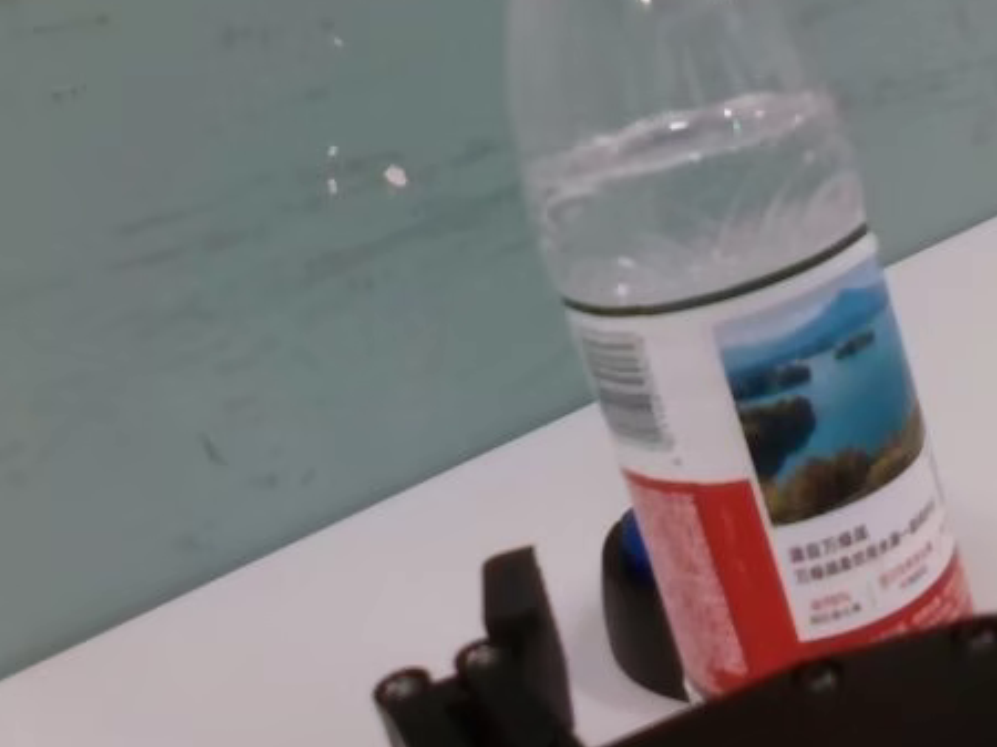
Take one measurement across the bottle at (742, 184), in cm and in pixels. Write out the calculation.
Real span ≈ 6.1 cm
Endpoints: (544, 250), (849, 149)
Span in the image = √((849 − 544)² + (250 − 149)²) = 321 px
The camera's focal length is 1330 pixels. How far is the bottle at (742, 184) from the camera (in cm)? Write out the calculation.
Distance from the camera = focal length × real span ÷ span in the image = 1330 × 6.1 ÷ 321 = 25.3 cm
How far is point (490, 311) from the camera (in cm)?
56.2
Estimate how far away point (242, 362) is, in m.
0.521
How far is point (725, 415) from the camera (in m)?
0.246
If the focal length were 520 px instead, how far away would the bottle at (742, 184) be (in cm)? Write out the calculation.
Distance from the camera = focal length × real span ÷ span in the image = 520 × 6.1 ÷ 321 = 9.9 cm
